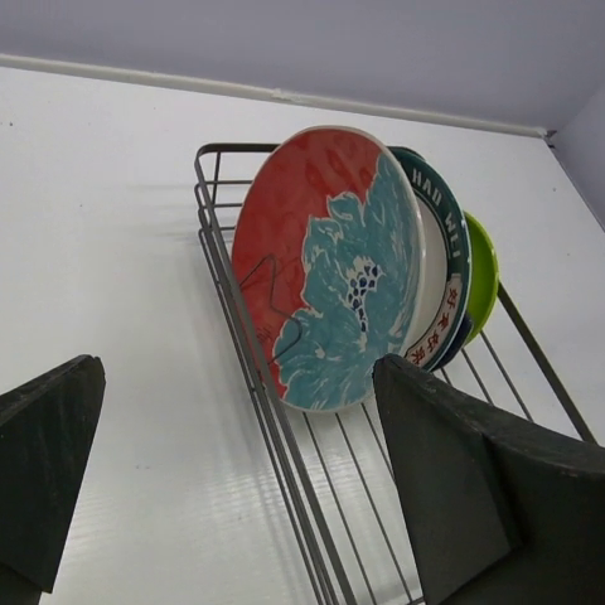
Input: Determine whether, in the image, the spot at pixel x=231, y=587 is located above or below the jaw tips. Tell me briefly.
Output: In the image, the spot at pixel x=231, y=587 is below the jaw tips.
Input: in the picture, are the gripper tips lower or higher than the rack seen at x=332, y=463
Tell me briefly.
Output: In the picture, the gripper tips appear higher than the rack seen at x=332, y=463.
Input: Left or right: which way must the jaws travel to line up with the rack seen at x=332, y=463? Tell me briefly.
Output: For the rack seen at x=332, y=463, it's right.
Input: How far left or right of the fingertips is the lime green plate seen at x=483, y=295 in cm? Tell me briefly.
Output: 19.8 cm to the right to line up with the lime green plate seen at x=483, y=295.
